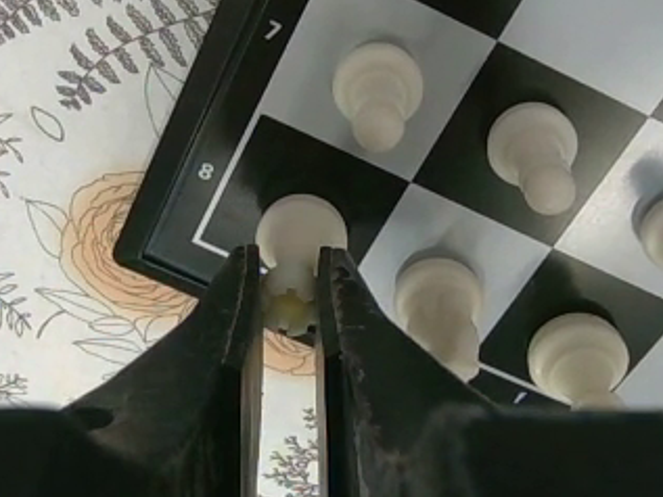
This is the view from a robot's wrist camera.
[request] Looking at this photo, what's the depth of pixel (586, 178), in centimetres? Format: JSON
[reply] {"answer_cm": 15.6}
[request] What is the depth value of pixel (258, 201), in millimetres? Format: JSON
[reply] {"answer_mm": 162}
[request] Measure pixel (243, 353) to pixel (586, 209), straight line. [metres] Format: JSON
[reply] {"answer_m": 0.085}
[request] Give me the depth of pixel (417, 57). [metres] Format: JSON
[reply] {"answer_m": 0.144}
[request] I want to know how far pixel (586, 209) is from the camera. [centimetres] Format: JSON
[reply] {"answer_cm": 15.9}
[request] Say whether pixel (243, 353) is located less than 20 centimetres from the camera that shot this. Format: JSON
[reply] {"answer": true}
